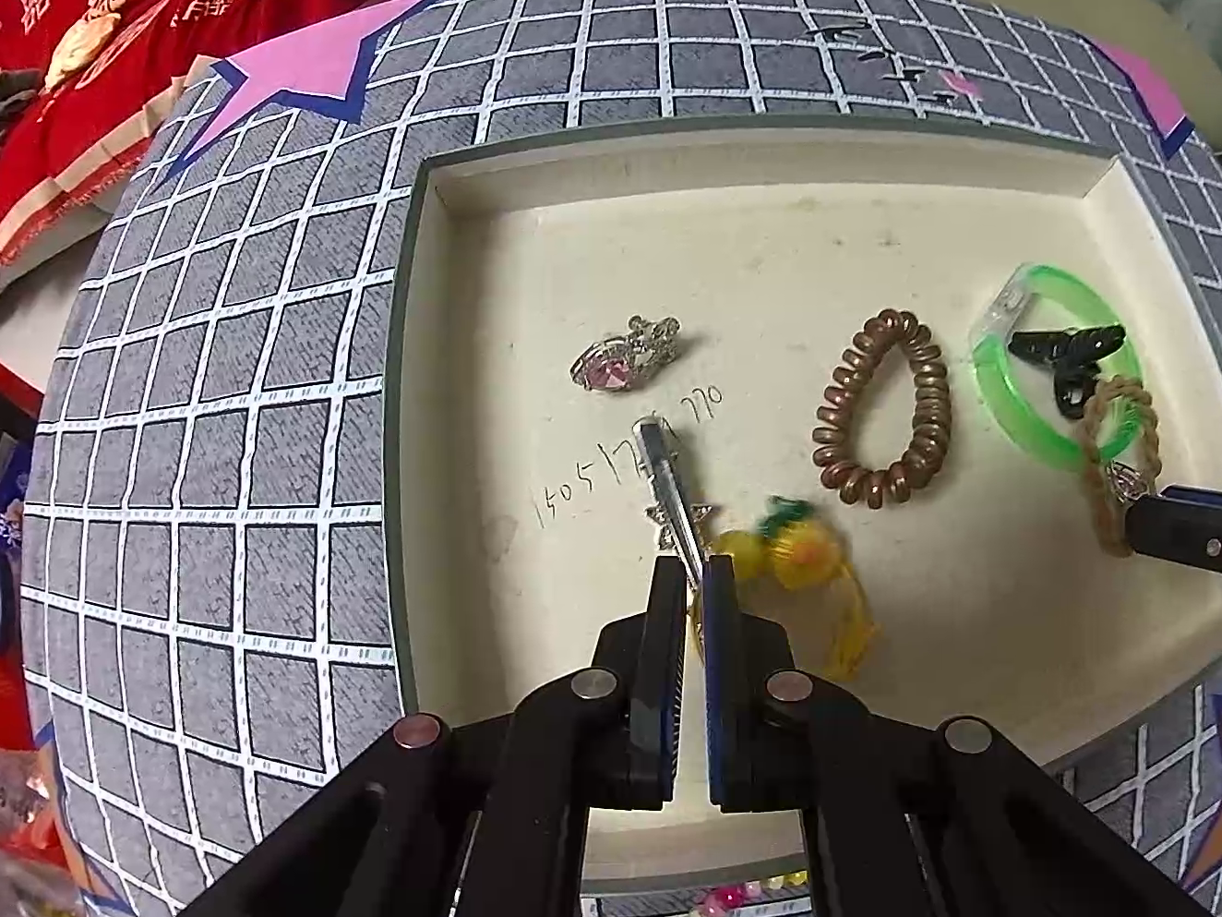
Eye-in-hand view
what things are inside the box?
there's a sparkly piece with a pink stone, a slim silver clip with a star, a brown coiled hair tie, a clear green ring, a small black clip, a tan braided band and a yellow and green hair accessory.
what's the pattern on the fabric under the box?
it's grey with a grid of white lines, plus some pink star shapes edged in dark blue.
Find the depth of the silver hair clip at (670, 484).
15.3 centimeters
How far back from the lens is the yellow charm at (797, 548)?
14.6 centimeters
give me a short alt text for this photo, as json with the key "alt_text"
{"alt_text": "a black gripper reaching over a shallow box of hair accessories and trinkets on a checked cloth"}
